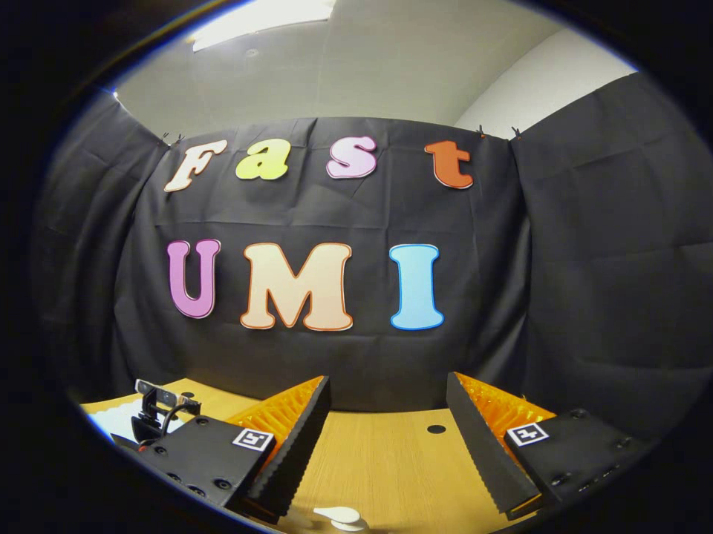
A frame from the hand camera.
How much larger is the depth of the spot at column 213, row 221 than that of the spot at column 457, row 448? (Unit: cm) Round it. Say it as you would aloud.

Thirty-seven centimetres

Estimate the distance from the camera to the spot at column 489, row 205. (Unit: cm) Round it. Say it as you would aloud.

Eighty-four centimetres

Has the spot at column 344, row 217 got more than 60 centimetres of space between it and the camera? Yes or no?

Yes

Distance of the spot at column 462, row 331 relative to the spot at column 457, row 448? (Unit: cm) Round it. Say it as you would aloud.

Forty-seven centimetres

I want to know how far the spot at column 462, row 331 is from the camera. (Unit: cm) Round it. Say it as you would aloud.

Seventy-six centimetres

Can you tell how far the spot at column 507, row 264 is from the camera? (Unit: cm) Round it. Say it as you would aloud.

Eighty-one centimetres

